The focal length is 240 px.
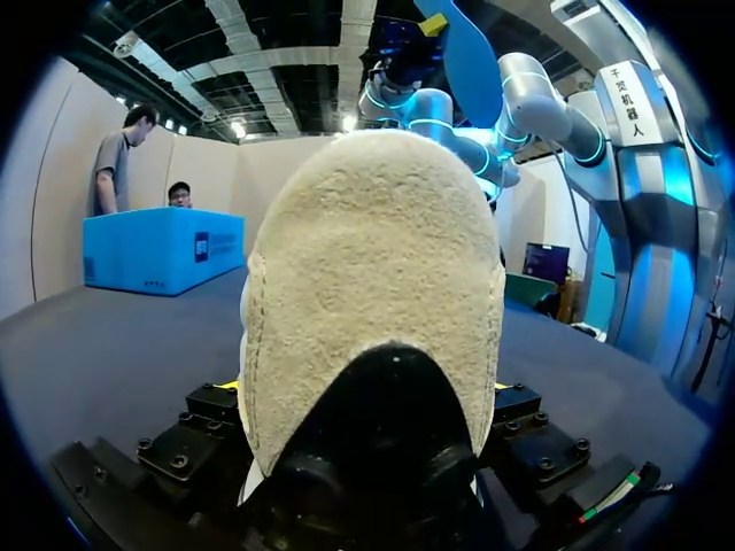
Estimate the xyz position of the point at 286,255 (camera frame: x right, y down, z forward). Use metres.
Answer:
(-0.018, -0.006, 0.053)

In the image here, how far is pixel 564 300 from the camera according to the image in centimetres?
196.4

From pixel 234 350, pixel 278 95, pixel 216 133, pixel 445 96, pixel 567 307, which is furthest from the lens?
pixel 216 133

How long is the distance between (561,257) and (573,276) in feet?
2.180

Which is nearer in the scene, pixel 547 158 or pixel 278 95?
pixel 547 158

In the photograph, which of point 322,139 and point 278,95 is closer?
point 322,139

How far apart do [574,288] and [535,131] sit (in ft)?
8.211

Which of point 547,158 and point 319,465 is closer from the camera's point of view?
point 319,465

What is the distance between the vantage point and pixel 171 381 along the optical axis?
0.121 meters

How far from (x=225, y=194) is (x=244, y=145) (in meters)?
0.613

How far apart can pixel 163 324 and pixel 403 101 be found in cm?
54.9

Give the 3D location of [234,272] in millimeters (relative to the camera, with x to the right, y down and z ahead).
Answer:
(-316, -20, 529)

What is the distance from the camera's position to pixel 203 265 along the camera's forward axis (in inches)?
15.63

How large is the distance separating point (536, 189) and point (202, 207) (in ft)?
12.444

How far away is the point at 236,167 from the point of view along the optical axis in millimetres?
2232

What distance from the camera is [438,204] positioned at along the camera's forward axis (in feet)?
0.173

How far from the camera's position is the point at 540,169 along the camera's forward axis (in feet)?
8.172

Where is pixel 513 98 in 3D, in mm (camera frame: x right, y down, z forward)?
(281, -346, 295)

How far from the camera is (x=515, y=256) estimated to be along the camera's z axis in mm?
2258

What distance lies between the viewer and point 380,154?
0.052m

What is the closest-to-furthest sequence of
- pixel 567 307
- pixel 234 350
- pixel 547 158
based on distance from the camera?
pixel 234 350
pixel 567 307
pixel 547 158

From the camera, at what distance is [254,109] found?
4.472 m

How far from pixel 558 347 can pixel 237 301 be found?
44.9cm
